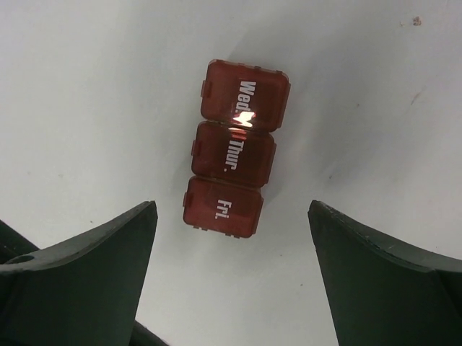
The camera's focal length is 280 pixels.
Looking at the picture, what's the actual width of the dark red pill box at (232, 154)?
2.7 centimeters
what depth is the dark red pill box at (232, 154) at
14.1 centimeters
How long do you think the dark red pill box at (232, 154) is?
4.0 centimeters
